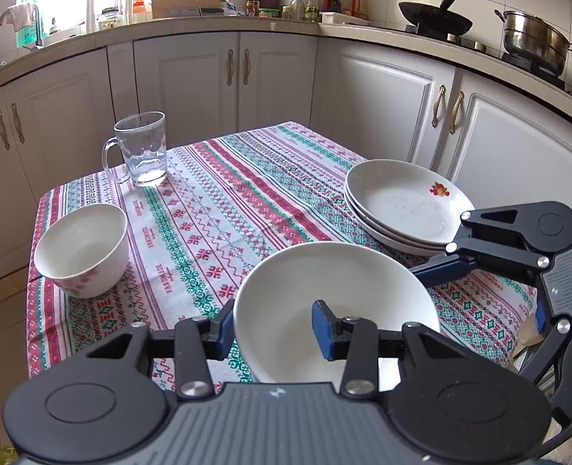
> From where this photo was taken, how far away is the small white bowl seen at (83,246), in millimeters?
250 mm
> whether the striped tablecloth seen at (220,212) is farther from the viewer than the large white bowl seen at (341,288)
yes
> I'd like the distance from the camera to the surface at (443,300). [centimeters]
25.4 cm
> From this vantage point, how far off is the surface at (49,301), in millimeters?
211 mm
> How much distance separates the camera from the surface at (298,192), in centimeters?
39.0 cm
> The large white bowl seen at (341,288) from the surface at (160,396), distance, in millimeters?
143 mm
